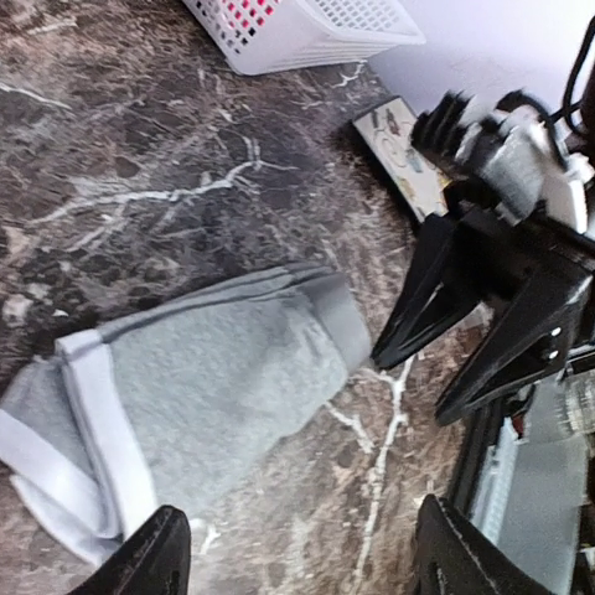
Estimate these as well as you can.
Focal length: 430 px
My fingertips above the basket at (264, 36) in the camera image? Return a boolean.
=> False.
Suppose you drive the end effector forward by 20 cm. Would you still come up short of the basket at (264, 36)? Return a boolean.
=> true
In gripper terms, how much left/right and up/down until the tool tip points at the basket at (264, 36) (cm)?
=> Approximately 2.8 cm left and 15.9 cm up.
